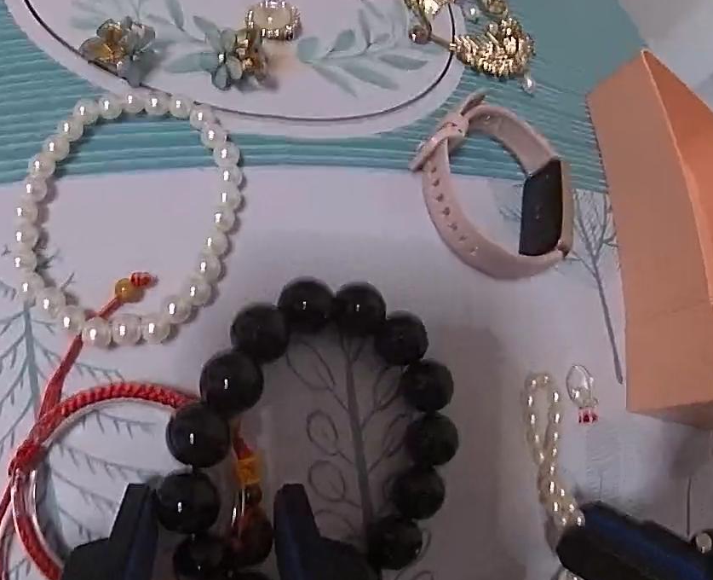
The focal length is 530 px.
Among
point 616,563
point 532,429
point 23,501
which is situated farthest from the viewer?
point 532,429

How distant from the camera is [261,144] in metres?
0.158

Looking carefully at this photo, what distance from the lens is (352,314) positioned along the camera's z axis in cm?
14.2

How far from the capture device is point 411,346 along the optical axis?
0.148m

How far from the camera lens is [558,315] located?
0.641ft

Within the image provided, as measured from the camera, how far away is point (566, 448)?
181 millimetres

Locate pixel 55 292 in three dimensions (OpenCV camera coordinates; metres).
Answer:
(-0.074, -0.001, 0.115)

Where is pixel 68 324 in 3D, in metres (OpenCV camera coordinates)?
(-0.069, 0.007, 0.113)

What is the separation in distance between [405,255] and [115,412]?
0.100m

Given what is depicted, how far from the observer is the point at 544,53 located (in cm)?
25.7

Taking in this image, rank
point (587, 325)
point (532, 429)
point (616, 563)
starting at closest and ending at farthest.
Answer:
point (616, 563) < point (532, 429) < point (587, 325)

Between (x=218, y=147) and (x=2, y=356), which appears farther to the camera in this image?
(x=218, y=147)

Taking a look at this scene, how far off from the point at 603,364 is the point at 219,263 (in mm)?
160

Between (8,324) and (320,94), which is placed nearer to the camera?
(8,324)

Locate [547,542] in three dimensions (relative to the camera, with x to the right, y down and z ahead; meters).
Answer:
(0.075, 0.087, 0.167)

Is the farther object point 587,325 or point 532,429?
point 587,325

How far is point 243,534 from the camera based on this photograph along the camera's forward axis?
11.7cm

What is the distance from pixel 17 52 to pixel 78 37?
0.070 ft

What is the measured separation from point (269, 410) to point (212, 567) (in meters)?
0.044

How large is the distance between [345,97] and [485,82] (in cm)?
7.9

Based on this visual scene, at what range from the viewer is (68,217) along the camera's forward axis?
0.126 m

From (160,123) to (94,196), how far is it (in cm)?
3.2

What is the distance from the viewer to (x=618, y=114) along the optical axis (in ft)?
0.775
